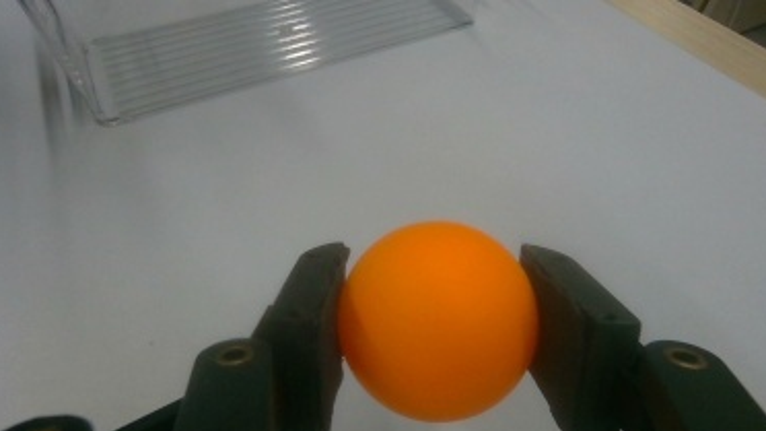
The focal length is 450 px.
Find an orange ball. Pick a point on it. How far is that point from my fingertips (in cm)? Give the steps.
Where the fingertips would meet: at (425, 273), depth ≈ 11.2 cm
Orange ball: at (437, 302), depth ≈ 7.2 cm
Forward = object depth − fingertip depth = 7.2 − 11.2 = -4.0 cm
Right of the fingertips ≈ -0.1 cm
Down from the fingertips ≈ 0.2 cm
Total distance = √(forward² + right² + down²) = √((-4.0)² + (-0.1)² + 0.2²) = 4.0 cm
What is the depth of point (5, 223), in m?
0.209
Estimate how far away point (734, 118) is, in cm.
26.1
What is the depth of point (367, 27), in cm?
30.8
